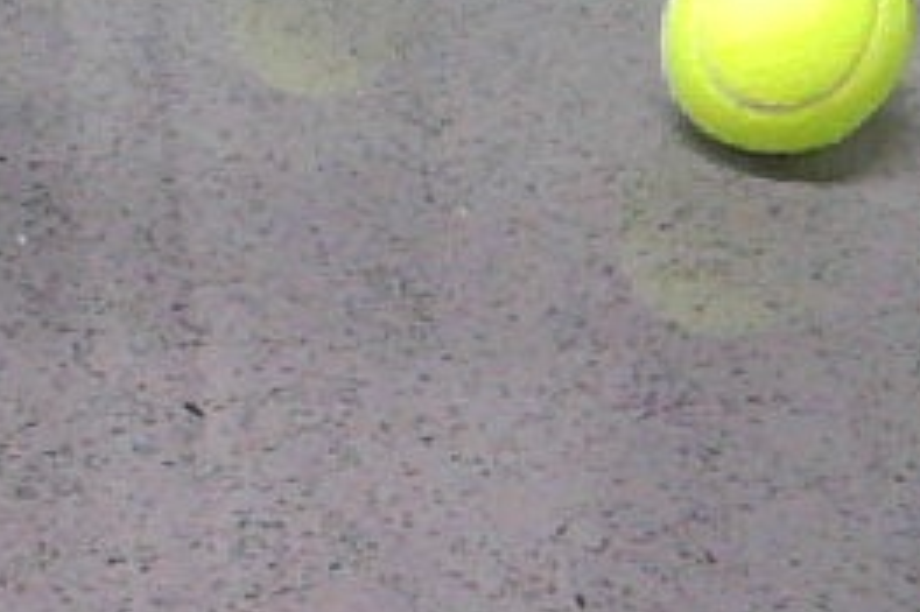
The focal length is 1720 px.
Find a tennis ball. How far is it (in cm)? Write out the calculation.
Pixel: (785, 12)
Endpoints: (662, 33), (911, 33)
Size in the image = 911 - 662 = 249 px
Physical size ≈ 6.6 cm
Distance = focal length · physical size / size in the image = 1720 · 6.6 / 249 = 45.6 cm
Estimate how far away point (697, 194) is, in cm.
48.5
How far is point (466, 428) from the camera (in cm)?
40.1
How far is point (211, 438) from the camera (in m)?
0.393
